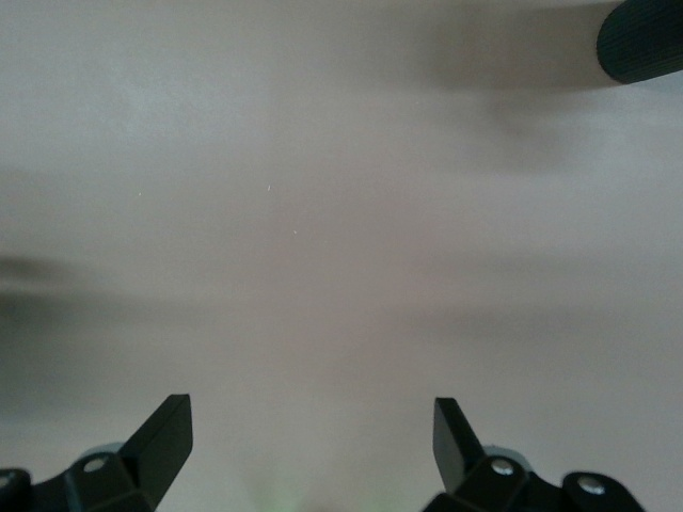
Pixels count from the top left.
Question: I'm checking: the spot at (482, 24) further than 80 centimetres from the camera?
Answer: Nope

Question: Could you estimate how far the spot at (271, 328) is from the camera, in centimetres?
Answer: 59.0 centimetres

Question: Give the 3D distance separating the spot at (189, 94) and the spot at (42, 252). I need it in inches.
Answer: 11.9 inches

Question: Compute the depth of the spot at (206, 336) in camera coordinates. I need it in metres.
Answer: 0.594 metres

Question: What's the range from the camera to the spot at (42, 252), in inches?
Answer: 22.3 inches

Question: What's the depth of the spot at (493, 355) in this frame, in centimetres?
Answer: 59.7 centimetres

